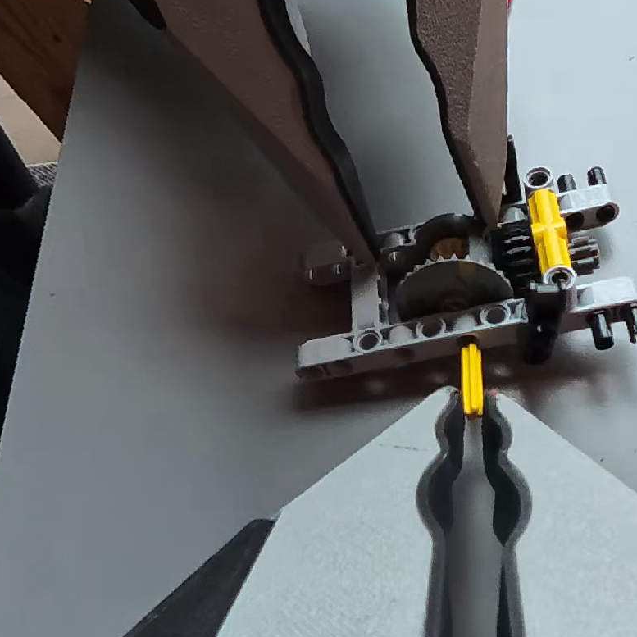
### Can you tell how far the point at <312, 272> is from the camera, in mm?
196

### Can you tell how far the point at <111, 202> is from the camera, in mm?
236

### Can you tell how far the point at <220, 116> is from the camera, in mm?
242

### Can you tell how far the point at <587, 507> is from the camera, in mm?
89

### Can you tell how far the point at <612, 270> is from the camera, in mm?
172

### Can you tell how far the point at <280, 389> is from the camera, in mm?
184

